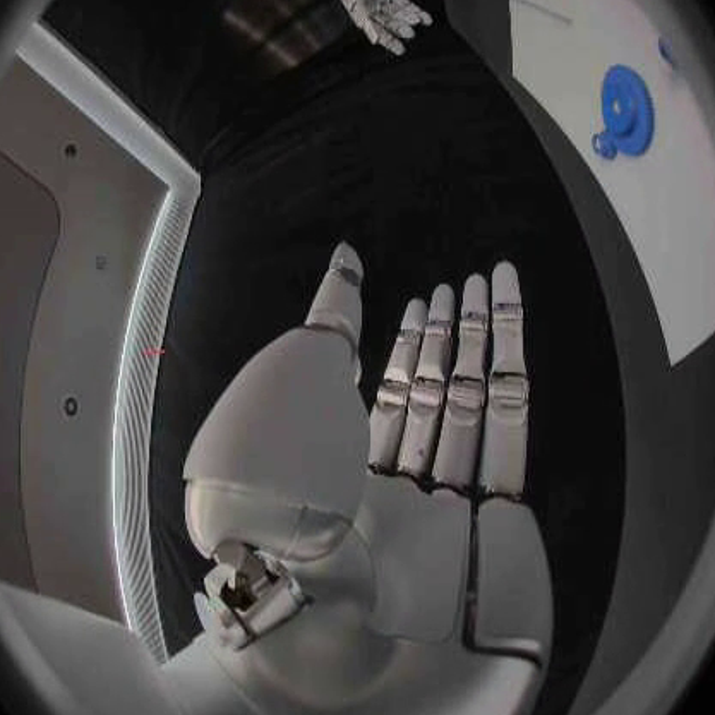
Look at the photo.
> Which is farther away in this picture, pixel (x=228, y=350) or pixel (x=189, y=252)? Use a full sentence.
Of the pair pixel (x=228, y=350) and pixel (x=189, y=252), the one farther out is pixel (x=189, y=252).
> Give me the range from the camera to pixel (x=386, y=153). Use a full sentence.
The depth of pixel (x=386, y=153) is 27.6 inches.
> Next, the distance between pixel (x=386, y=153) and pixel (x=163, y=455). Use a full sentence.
distance from pixel (x=386, y=153) to pixel (x=163, y=455) is roughly 59.0 inches
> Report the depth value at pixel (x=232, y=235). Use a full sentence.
Pixel (x=232, y=235) lies at roughly 37.5 inches from the camera.
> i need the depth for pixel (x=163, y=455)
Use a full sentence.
The camera's distance to pixel (x=163, y=455) comes out to 35.0 inches.
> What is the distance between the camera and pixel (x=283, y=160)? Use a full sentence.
In this image, the depth of pixel (x=283, y=160) is roughly 36.1 inches.
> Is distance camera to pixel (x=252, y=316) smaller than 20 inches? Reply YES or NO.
NO
